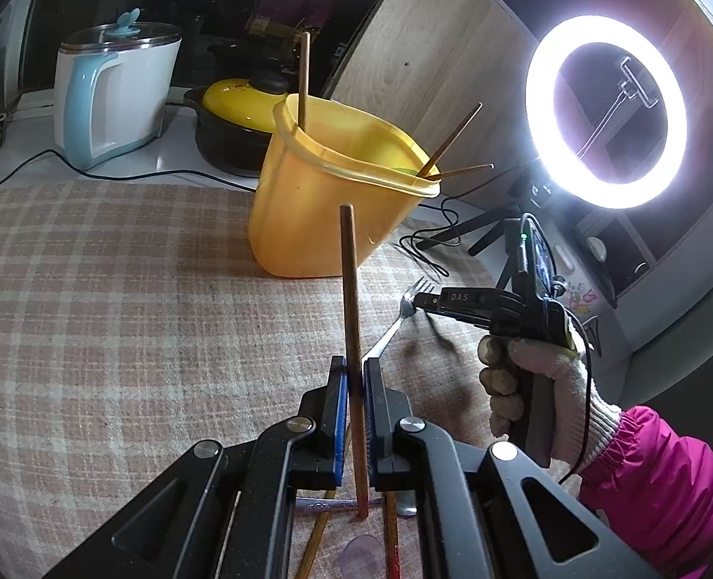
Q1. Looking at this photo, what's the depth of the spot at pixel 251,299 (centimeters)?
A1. 24.8 cm

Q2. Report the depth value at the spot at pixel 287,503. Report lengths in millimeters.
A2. 53 mm

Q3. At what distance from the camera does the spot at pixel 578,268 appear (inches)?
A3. 18.6 in

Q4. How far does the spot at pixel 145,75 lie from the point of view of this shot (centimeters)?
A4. 19.5 cm

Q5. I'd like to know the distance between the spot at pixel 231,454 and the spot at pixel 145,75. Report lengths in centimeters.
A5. 35.8 cm

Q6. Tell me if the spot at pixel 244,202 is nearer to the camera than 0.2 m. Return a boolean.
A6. false

